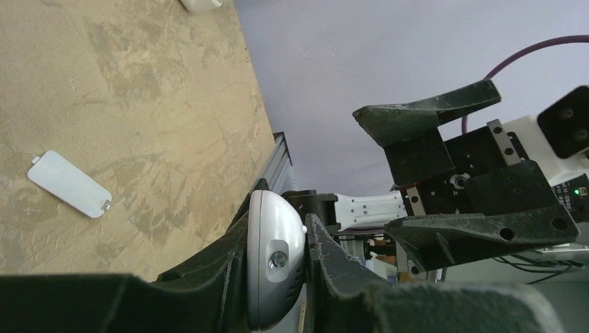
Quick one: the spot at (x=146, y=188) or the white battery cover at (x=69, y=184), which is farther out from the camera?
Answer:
spot at (x=146, y=188)
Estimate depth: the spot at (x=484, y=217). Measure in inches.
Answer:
7
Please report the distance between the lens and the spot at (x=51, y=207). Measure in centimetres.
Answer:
22
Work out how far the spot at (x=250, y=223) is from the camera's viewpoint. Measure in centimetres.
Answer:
10
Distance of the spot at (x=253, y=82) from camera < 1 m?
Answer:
yep
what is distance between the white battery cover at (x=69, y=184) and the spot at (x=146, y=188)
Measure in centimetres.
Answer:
8
